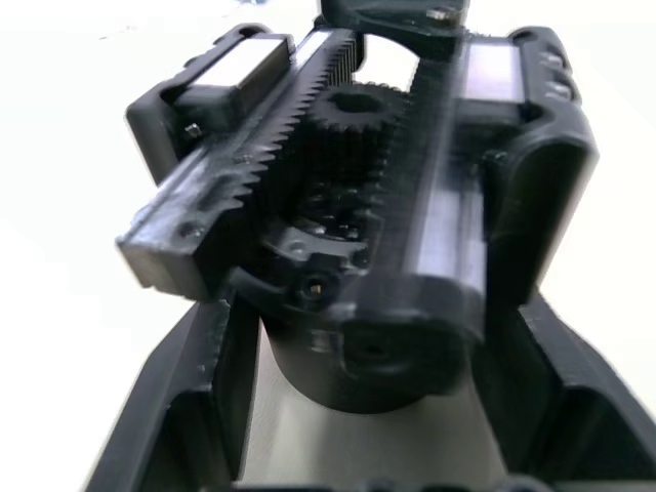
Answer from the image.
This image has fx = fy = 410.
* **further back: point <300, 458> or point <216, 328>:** point <300, 458>
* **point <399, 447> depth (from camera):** 8.6 centimetres
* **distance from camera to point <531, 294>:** 6.6 centimetres
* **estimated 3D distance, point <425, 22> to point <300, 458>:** 8.9 centimetres
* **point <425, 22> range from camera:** 7.2 centimetres
